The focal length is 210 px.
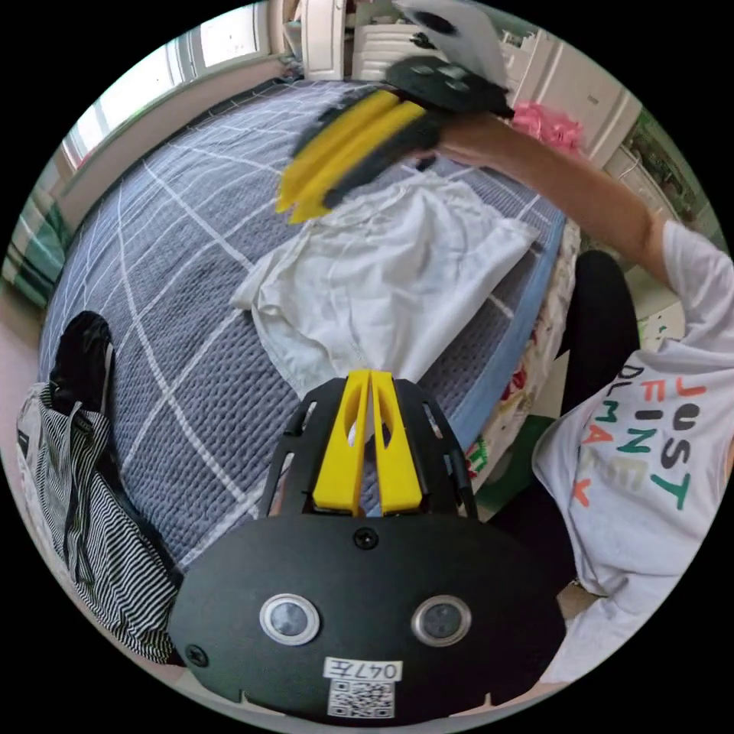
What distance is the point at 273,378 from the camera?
184 mm

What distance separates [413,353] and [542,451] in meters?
0.322

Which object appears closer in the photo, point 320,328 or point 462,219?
point 320,328

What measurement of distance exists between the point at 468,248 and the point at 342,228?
16.6cm

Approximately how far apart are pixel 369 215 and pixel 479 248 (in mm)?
155

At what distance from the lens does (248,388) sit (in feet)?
0.588

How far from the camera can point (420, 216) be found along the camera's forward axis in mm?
243

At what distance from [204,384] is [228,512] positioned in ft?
0.420

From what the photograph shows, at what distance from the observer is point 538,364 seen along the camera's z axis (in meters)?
0.226

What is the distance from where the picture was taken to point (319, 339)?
7.66 inches

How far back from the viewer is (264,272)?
0.682ft

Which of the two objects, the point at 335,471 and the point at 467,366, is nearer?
the point at 335,471

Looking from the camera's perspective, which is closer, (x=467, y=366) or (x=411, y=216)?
(x=467, y=366)

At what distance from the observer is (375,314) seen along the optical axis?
0.206 m

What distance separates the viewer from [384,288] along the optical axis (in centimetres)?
21.3

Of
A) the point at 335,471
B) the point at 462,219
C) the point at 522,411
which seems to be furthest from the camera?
the point at 462,219

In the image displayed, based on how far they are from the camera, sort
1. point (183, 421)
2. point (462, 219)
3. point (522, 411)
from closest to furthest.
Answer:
point (183, 421)
point (522, 411)
point (462, 219)

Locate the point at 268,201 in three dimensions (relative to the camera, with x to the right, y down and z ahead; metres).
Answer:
(-0.157, -0.262, 0.245)

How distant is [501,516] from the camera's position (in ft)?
0.912

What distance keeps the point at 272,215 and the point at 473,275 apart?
0.934 ft

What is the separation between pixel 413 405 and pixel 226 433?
0.174 m

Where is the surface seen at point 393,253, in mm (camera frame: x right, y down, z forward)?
(26, -137, 226)

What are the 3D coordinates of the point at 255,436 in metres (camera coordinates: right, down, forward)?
(-0.103, 0.057, 0.171)
